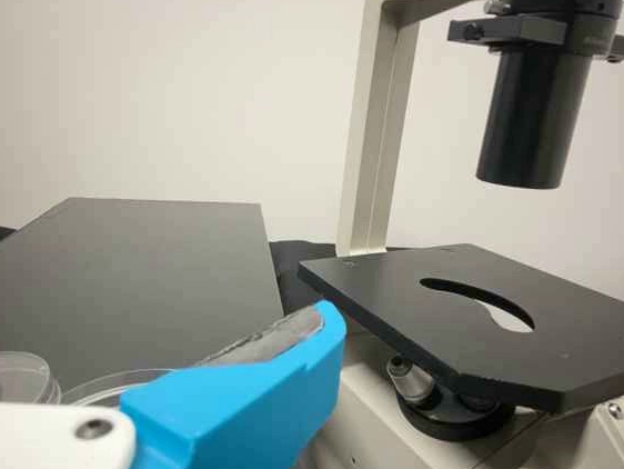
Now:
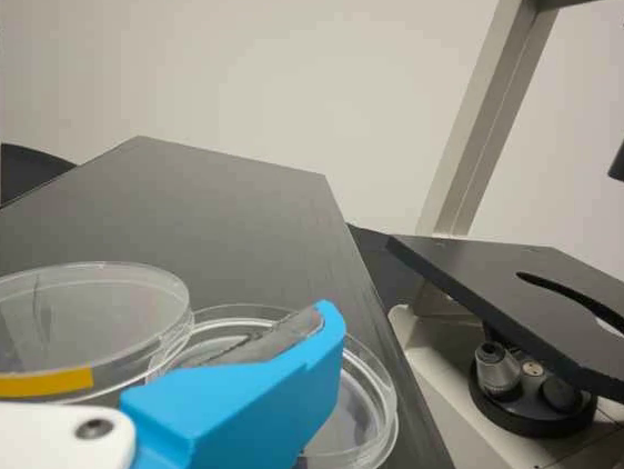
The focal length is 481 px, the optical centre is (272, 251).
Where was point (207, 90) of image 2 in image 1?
[144, 137]
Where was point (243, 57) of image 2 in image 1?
[173, 99]
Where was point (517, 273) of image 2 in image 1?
[421, 281]
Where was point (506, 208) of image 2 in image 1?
[454, 201]
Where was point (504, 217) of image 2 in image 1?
[454, 210]
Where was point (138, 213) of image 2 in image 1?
[46, 285]
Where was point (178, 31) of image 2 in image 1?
[105, 86]
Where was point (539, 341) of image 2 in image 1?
[422, 352]
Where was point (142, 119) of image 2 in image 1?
[85, 175]
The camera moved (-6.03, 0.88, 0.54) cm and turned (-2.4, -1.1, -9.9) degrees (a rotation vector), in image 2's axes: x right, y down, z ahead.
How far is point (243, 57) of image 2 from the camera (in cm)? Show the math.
Match in image 1: (173, 99)
Lens distortion: small
Corrected for the turn = (173, 99) rotated by (2.4, 1.1, 9.9) degrees = (211, 63)
Parallax in x = 211 − 243 = -32 px
Pixels from centre = 211 − 272 = -61 px
Depth = (focal length × move right − pixels from centre × move ahead) ÷ parallax = (481 × (-6.03) − (-61) × 0.54) ÷ (-32) = (-2900.43 − (-32.94)) ÷ (-32) = -2867.49 ÷ (-32) = 89.6 cm
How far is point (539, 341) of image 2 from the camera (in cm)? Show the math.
Match in image 1: (422, 352)
Lens distortion: small
Corrected for the turn = (422, 352) rotated by (2.4, 1.1, 9.9) degrees = (413, 357)
Parallax in x = 413 − 539 = -126 px
Pixels from centre = 413 − 272 = 141 px
Depth = (focal length × move right − pixels from centre × move ahead) ÷ parallax = (481 × (-6.03) − 141 × 0.54) ÷ (-126) = (-2900.43 − 76.14) ÷ (-126) = -2976.57 ÷ (-126) = 23.6 cm
